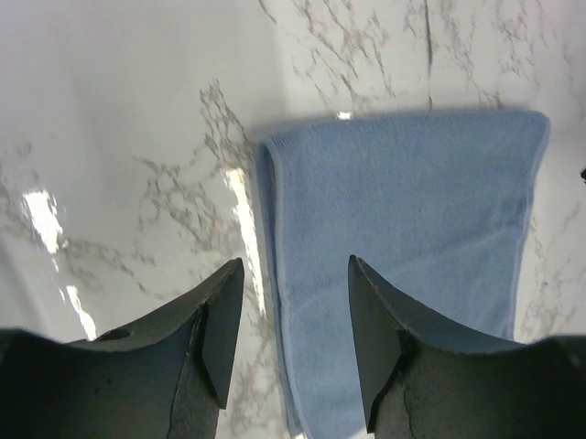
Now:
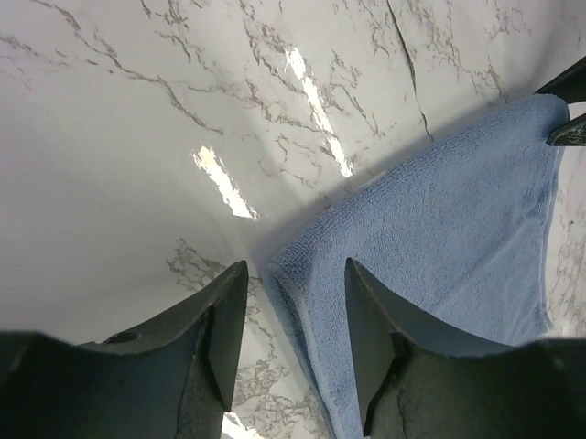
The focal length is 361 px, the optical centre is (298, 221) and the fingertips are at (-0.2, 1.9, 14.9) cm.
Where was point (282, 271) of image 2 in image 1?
[272, 142]
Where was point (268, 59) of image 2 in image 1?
out of view
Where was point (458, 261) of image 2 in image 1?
[429, 232]
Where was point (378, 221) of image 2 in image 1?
[363, 151]
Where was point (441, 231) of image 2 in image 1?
[419, 195]
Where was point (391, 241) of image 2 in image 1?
[371, 178]
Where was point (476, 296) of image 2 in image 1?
[441, 276]
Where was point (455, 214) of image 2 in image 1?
[435, 186]
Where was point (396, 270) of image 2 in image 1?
[371, 206]
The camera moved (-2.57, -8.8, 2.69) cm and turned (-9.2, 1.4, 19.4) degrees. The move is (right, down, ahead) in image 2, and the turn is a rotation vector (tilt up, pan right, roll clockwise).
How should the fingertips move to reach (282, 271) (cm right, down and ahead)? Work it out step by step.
Same point in image 1: (272, 142)
Lens distortion: small
Corrected for the turn = (272, 142) rotated by (9.2, -1.4, -19.4) degrees = (226, 95)
Disparity in y = 95 - 271 = -176 px
Pixels from centre = 95 - 221 = -126 px
Depth = (focal length * move down - pixels from centre * move ahead) / disparity = (361 * (-8.8) - (-126) * 2.69) / (-176) = (-3176.8 - (-338.94)) / (-176) = -2837.86 / (-176) = 16.1 cm
Right of the camera = (x - centre x) * depth / focal length = (282 - 298) * 16.1 / 361 = -0.7 cm
Down from the camera = (y - centre y) * depth / focal length = (271 - 221) * 16.1 / 361 = 2.2 cm
From the fingertips = (right, down, depth) - fingertips = (-0.7, 2.2, 16.1) - (-0.2, 1.9, 14.9) = (-0.5, 0.3, 1.2) cm
Between the fingers? maybe
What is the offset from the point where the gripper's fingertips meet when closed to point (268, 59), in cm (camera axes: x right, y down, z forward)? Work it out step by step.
Same point in image 1: out of view, so can't triangulate
Estimated depth: about 14.7 cm
Right of the camera = (x - centre x) * depth / focal length = (268 - 298) * 14.7 / 361 = -1.2 cm
Down from the camera = (y - centre y) * depth / focal length = (59 - 221) * 14.7 / 361 = -6.6 cm
From the fingertips = (right, down, depth) - fingertips = (-1.2, -6.6, 14.7) - (-0.2, 1.9, 14.9) = (-1.0, -8.5, -0.2) cm
Between the fingers? no
